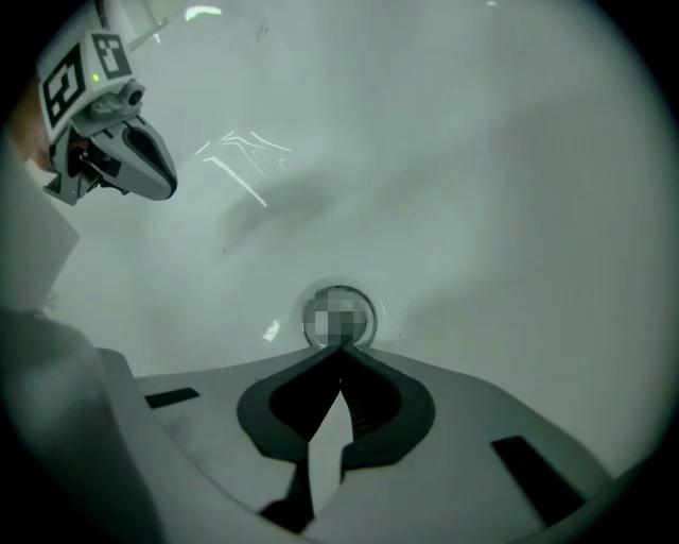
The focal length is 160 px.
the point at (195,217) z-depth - 18.2 cm
